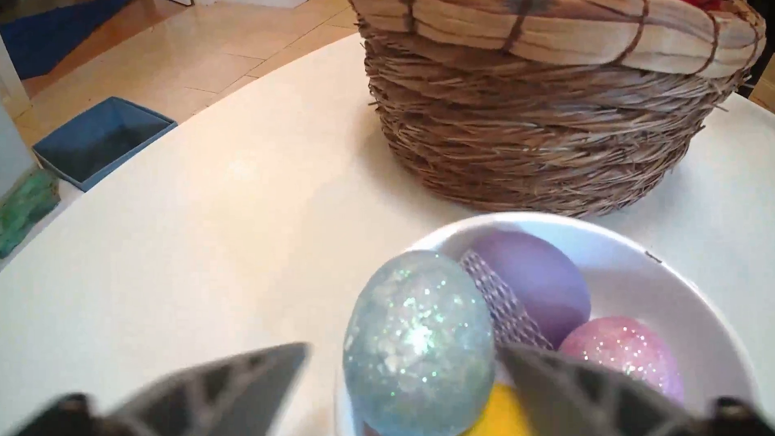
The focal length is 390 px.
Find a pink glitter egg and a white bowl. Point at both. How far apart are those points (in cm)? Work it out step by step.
Pink glitter egg: pixel (622, 354), depth ≈ 11.2 cm
White bowl: pixel (722, 330), depth ≈ 12.7 cm
Offset in the image plane ≈ 4.9 cm
Depth offset = 12.7 − 11.2 = 1.5 cm
Total distance = √(offset in the image plane² + depth offset²) = √(4.9² + 1.5²) = 5.1 cm
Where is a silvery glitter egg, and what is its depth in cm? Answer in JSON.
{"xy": [419, 349], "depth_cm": 9.3}
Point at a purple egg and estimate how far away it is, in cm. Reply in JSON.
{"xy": [536, 281], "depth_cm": 13.7}
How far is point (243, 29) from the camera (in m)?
2.417
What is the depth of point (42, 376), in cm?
15.7
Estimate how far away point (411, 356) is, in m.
0.092
